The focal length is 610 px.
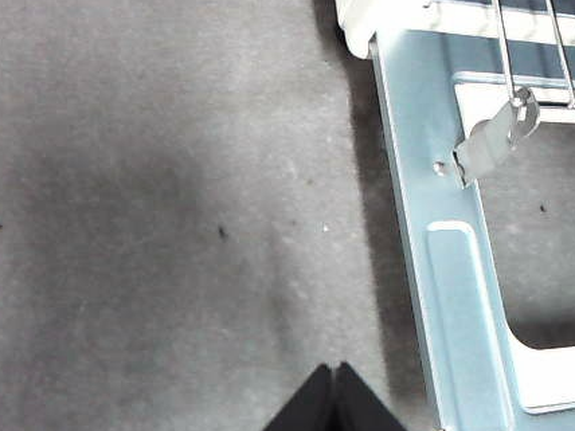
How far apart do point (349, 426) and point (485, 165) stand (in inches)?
5.25

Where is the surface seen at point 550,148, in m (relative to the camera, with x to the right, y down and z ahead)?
(0.126, -0.032, 0.285)

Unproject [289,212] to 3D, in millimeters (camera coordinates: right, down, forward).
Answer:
(1, -1, 240)

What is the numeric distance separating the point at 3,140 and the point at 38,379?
83mm

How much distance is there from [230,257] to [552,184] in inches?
6.18

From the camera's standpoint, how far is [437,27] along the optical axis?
23.3 centimetres

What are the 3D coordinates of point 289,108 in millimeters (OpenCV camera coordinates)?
(1, -45, 256)

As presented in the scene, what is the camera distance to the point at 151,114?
23.9 cm

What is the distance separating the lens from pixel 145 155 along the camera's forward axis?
0.764 feet

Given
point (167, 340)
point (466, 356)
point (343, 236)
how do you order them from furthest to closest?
point (343, 236) → point (167, 340) → point (466, 356)

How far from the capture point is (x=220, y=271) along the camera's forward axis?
0.225 m

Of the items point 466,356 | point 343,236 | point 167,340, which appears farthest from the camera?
point 343,236

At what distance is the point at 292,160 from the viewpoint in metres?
0.248

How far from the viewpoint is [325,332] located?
0.227 metres

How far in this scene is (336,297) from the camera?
0.232 metres

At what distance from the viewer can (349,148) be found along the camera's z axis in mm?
257

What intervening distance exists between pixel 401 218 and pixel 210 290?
0.073 m

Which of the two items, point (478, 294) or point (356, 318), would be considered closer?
point (478, 294)

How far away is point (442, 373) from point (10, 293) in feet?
0.462

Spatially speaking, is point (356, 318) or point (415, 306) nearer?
point (415, 306)

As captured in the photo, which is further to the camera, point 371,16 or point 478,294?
point 371,16

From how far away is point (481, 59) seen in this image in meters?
0.237

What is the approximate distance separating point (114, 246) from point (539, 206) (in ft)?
0.604
